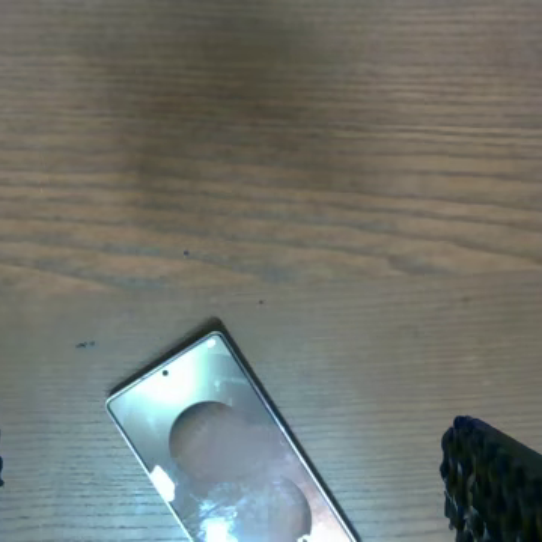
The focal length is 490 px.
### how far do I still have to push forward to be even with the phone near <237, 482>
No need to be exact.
5 inches

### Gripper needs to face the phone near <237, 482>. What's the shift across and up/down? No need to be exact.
Right by 0 inches / down by 6 inches

